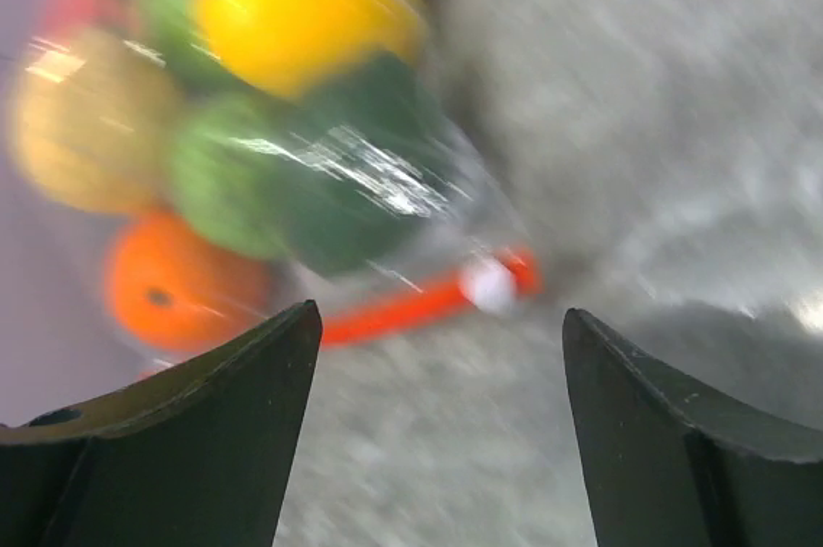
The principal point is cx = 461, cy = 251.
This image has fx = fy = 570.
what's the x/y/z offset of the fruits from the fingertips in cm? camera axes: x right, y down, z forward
(-5.2, -10.7, 5.6)
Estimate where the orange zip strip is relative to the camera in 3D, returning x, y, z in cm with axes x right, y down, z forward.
(-1.6, 2.0, 19.3)
